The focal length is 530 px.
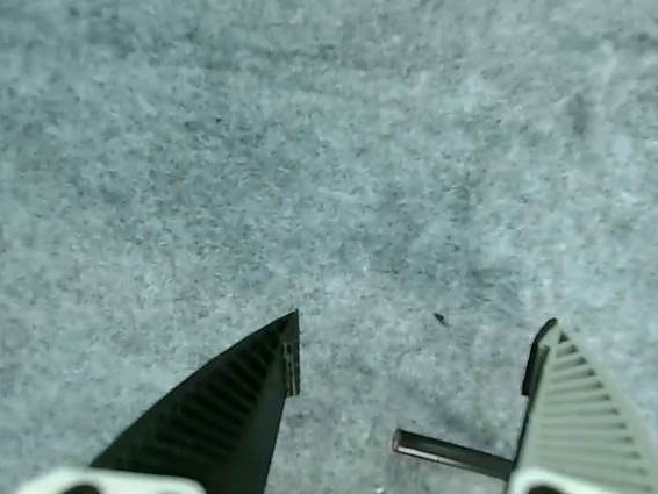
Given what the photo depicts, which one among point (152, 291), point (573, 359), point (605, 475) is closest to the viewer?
point (605, 475)

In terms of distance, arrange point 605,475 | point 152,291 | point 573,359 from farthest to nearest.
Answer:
point 152,291, point 573,359, point 605,475

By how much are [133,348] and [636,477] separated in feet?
0.404

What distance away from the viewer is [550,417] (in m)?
0.088

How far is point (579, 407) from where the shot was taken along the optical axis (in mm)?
90

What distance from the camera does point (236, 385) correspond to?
4.19 inches

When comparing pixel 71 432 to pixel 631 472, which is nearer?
pixel 631 472

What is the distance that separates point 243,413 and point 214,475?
0.017m

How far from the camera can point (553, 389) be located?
0.095 metres

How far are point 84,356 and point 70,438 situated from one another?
0.090ft

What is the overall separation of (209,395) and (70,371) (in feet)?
0.234

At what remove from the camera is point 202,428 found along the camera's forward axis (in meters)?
0.093

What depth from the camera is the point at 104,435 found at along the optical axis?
0.508 ft

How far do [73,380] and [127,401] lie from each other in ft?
0.054

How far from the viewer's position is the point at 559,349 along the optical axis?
0.350ft

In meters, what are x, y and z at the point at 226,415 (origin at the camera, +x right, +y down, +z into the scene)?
(-0.019, 0.031, 0.098)

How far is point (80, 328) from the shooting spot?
14.7 centimetres

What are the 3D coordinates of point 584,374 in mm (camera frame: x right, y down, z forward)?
(46, 23, 98)

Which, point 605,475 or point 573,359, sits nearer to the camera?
point 605,475

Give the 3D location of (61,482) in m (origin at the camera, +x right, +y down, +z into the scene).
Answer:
(-0.038, 0.033, 0.074)

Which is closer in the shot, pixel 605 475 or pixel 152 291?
pixel 605 475

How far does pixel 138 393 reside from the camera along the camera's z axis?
0.498 feet
